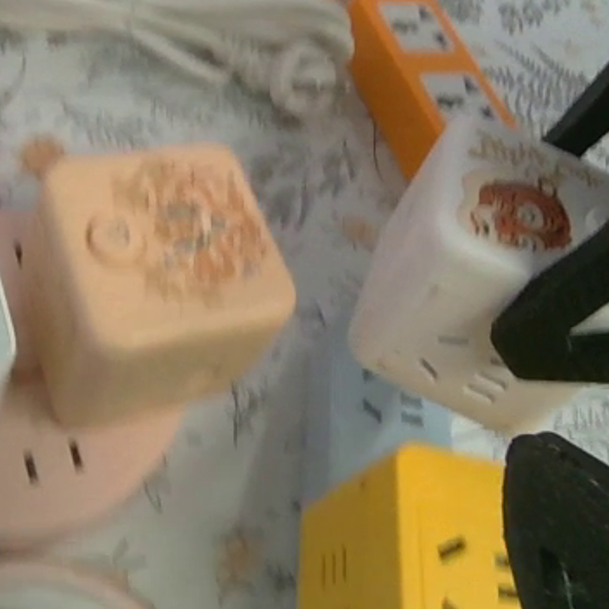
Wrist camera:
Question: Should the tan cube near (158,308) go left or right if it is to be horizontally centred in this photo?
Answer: right

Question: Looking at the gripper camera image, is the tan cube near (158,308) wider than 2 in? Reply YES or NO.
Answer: YES

